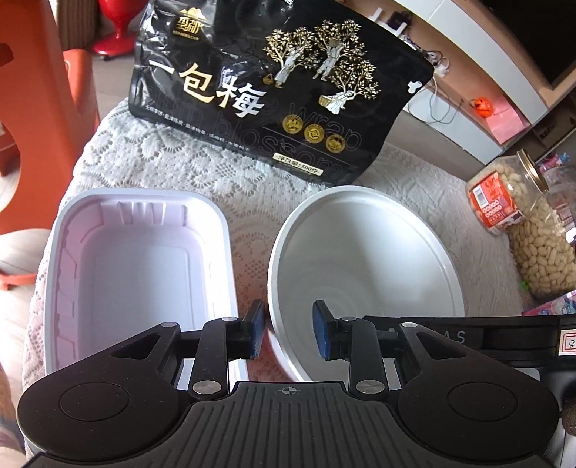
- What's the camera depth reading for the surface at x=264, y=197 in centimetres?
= 24.7
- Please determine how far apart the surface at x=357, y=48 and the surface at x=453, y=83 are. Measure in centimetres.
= 197.8
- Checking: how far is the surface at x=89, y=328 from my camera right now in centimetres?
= 14.1
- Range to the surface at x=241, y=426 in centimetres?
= 4.6
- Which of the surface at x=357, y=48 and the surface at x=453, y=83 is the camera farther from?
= surface at x=453, y=83
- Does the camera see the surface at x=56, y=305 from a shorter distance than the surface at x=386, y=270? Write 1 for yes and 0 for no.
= 1
